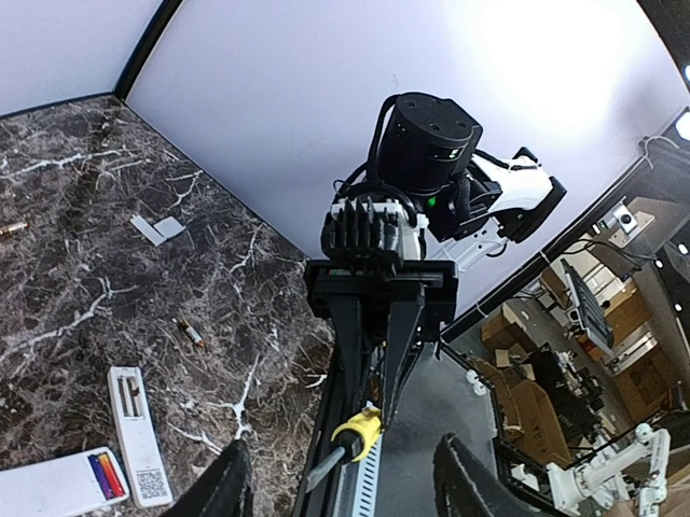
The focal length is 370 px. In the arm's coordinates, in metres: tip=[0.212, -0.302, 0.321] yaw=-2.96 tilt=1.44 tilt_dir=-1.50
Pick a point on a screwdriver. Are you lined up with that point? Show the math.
Screwdriver: at (356, 436)
Where the gripper would land if it went straight down: below the picture
Offset right in the picture ≈ 0.042 m
Offset up in the picture ≈ 0.038 m
Picture right, in the arm's axes = (cos(yaw), sin(yaw)) = (cos(-2.96), sin(-2.96)) = (-0.984, -0.181)
Picture up, in the arm's axes = (-sin(yaw), cos(yaw)) = (0.181, -0.984)
Move = offset right × picture right + offset up × picture up = 0.042 × (-0.984, -0.181) + 0.038 × (0.181, -0.984) = (-0.034, -0.045) m
Target = tip + move = (0.212, -0.302) + (-0.034, -0.045) = (0.178, -0.347) m
Distance to move = √((-0.034)² + (-0.045)²) = 0.056 m
Lined up (within 0.02 m)? 0.056 ≥ 0.02, so no
